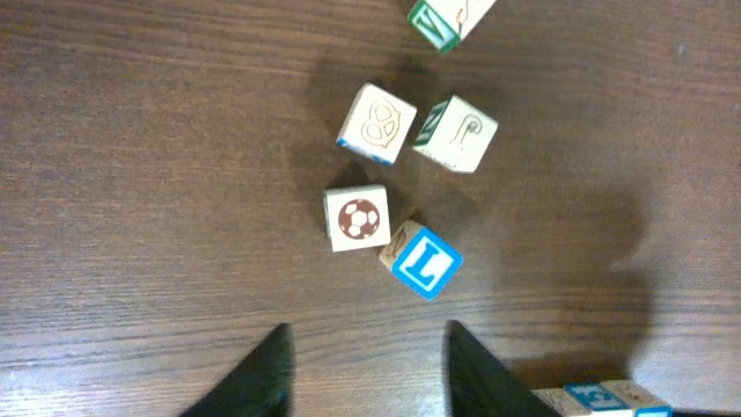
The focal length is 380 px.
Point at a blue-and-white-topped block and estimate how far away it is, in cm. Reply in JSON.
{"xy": [420, 258], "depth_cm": 19.9}
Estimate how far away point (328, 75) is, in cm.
21.2
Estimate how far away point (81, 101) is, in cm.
19.1
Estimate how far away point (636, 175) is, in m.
0.257
